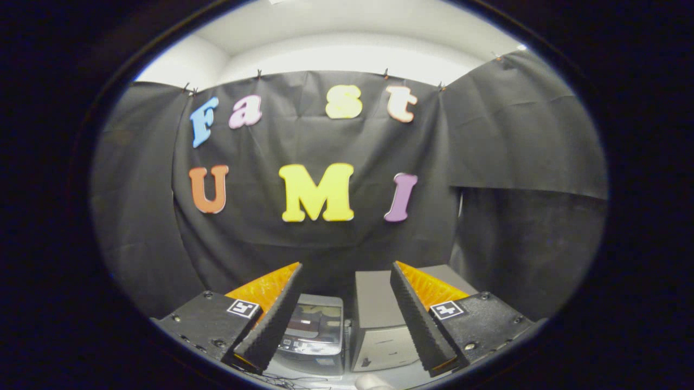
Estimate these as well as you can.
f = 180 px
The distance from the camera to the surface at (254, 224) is 693 millimetres.
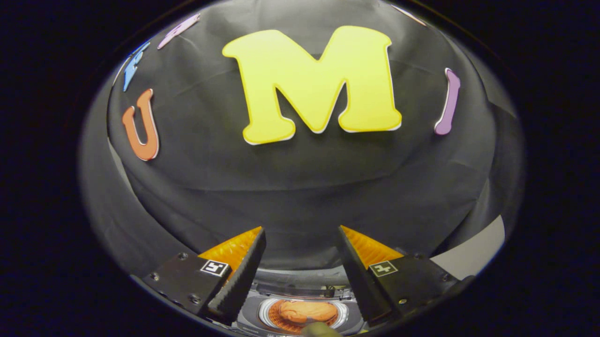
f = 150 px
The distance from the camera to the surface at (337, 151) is 363 millimetres.
